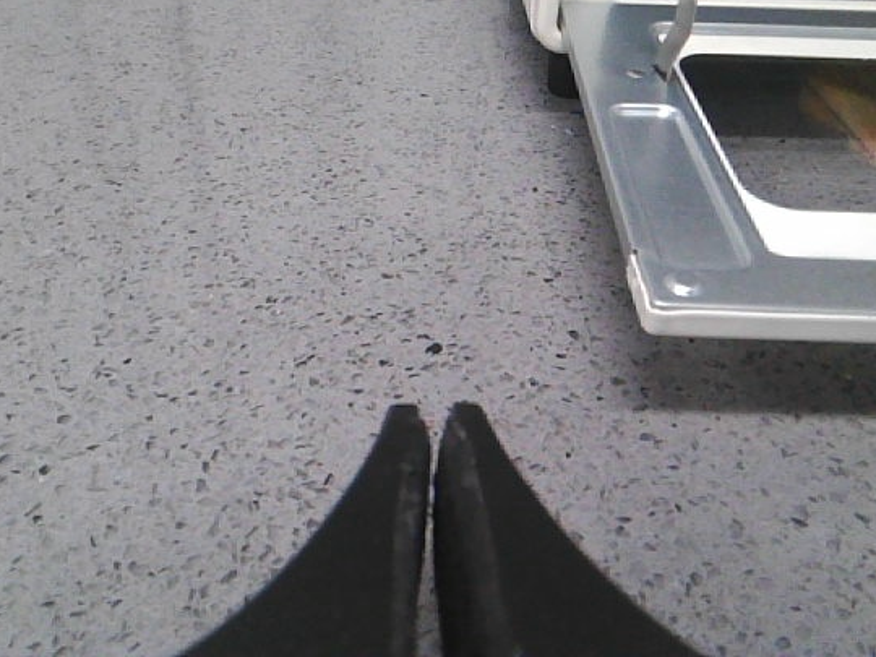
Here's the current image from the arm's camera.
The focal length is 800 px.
If the end effector should aim straight at the oven, what in-plane move is needed in centimeters? Round it. Don't use digits.
Eleven centimetres right and four centimetres up
tcp to the oven along the approach axis, how far
Report lengths in centimeters. Round it. Don't use digits.
Eighteen centimetres
